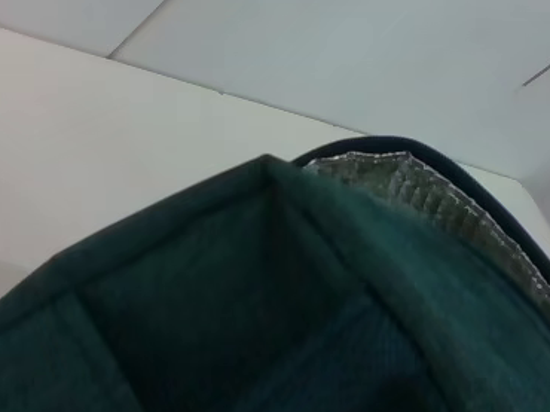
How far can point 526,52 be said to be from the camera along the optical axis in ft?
2.293

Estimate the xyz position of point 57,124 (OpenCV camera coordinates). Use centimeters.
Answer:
(-10.7, -4.0, 45.0)

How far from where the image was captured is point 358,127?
27.87 inches

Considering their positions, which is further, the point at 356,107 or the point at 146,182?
the point at 356,107

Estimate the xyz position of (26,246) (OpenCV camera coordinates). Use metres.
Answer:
(-0.105, 0.017, 0.390)

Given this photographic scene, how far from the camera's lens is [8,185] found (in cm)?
40.1

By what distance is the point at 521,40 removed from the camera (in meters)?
0.679

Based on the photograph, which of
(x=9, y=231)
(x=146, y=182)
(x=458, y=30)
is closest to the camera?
(x=9, y=231)

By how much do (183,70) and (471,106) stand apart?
11.85 inches

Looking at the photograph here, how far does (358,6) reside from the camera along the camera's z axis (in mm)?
553

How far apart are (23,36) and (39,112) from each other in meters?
0.049

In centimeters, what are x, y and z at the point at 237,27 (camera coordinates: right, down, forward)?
(-2.2, -10.4, 52.6)

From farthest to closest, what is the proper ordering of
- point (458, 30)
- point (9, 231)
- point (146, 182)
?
point (458, 30) → point (146, 182) → point (9, 231)

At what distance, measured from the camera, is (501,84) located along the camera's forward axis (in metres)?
0.735

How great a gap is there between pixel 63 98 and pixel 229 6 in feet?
0.356

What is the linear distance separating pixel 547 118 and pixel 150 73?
1.472ft

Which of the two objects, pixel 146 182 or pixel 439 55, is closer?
pixel 146 182

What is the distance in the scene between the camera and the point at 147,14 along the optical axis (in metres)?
0.486

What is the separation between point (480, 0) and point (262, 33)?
16.2 centimetres

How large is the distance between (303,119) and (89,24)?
0.718ft

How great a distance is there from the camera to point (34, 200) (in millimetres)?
409

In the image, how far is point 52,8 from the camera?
1.492 ft
